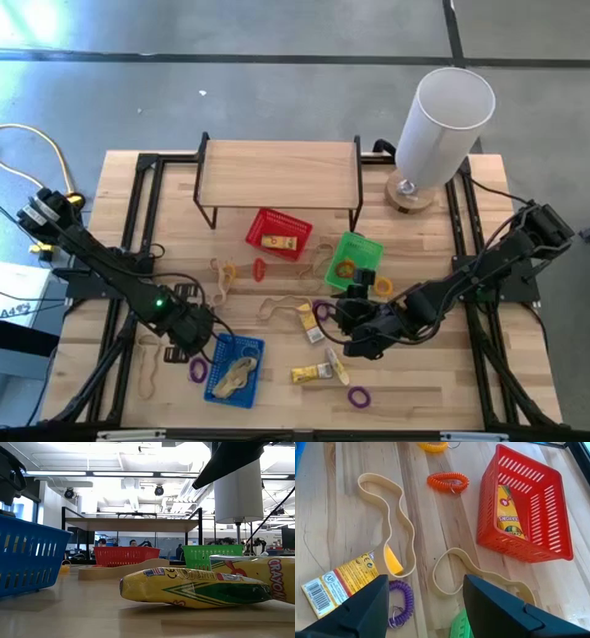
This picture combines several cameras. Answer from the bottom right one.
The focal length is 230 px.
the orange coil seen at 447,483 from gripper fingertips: 0.250 meters
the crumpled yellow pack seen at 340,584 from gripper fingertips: 0.139 meters
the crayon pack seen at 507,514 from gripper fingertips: 0.259 meters
